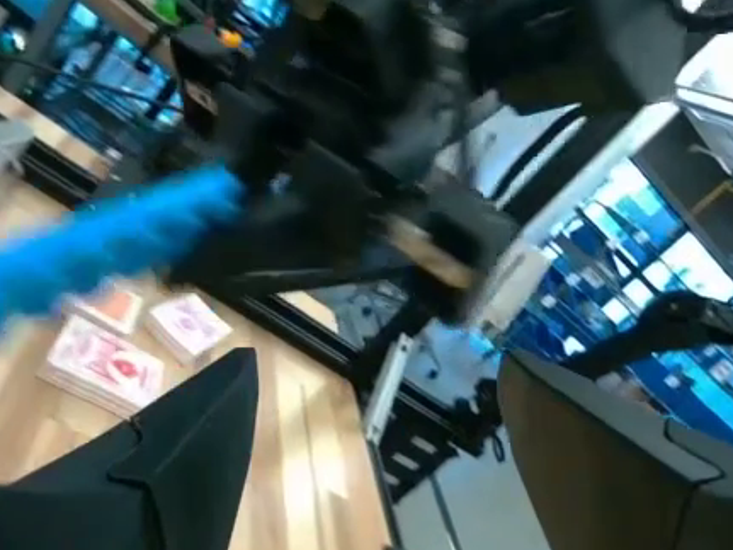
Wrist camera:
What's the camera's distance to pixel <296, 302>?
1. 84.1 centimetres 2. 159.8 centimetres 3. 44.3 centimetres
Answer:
1
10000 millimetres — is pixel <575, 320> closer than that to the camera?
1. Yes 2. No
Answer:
1
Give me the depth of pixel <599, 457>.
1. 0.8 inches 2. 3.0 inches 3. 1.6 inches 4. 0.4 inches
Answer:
2
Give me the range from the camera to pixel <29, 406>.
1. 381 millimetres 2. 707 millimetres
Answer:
1
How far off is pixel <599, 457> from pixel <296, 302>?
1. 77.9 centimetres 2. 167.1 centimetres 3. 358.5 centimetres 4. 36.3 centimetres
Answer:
1
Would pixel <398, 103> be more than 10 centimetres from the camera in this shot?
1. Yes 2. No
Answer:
1
